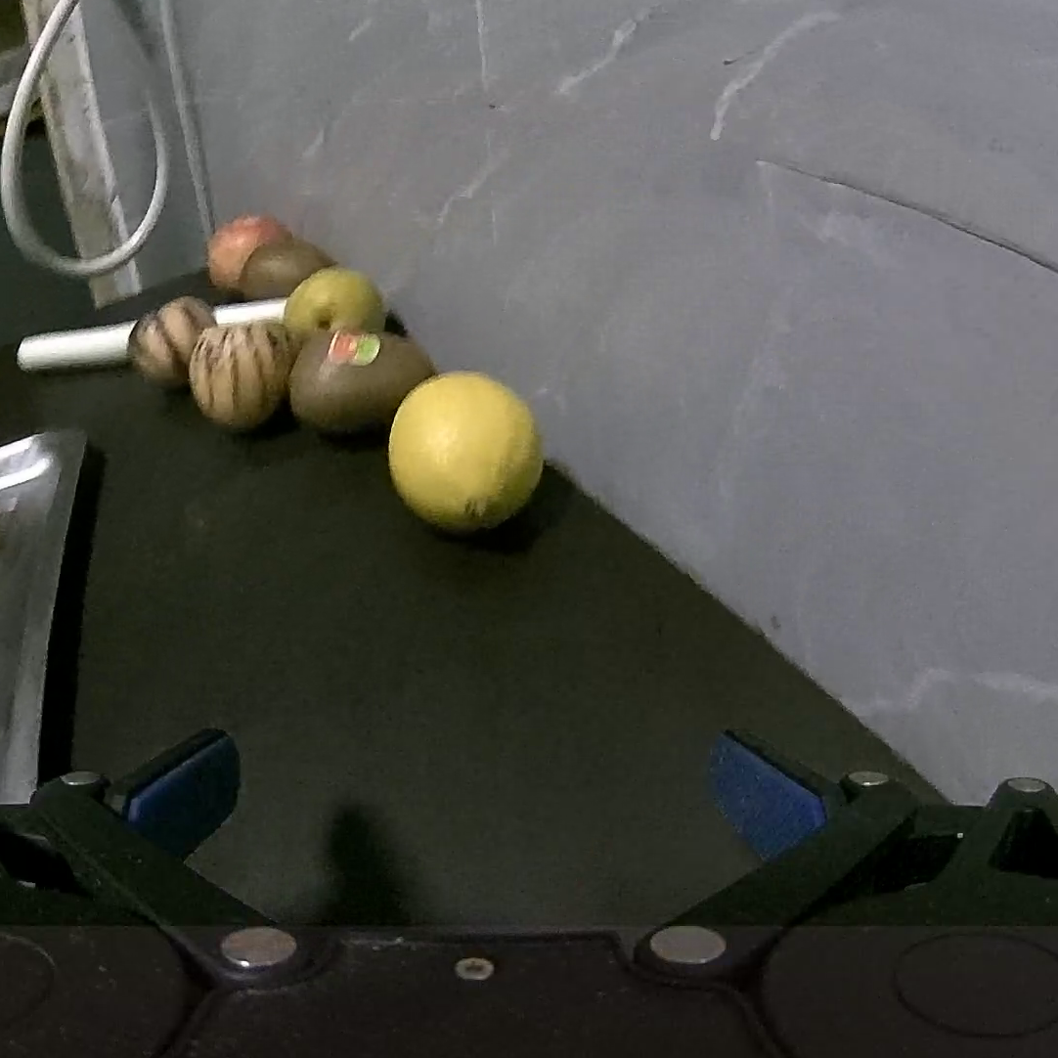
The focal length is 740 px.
For an observer way out past the red apple seen at x=245, y=245 and the yellow lemon, facing the camera, which would be the foreground object, the red apple seen at x=245, y=245 or the yellow lemon? Answer: the red apple
Suppose a coordinate system puts the white tube at a lower x than the red apple seen at x=245, y=245. Toward which image side, right or left, does x increase? Answer: right
If a depth cutoff kept only the closer of the yellow lemon and the white tube, would the yellow lemon be cut out? Answer: no
Scanning the image left to right, which of the white tube or the yellow lemon would the arm reach last? Answer: the yellow lemon
To hold on to the greenish apple seen at x=333, y=299 for as long as possible while panning, which way should the camera go, right or left? Answer: left
A box must be placed so both the red apple seen at x=245, y=245 and the yellow lemon are to its right in the image. Which one should it sit just beside, the yellow lemon or the red apple seen at x=245, y=245? Answer: the red apple
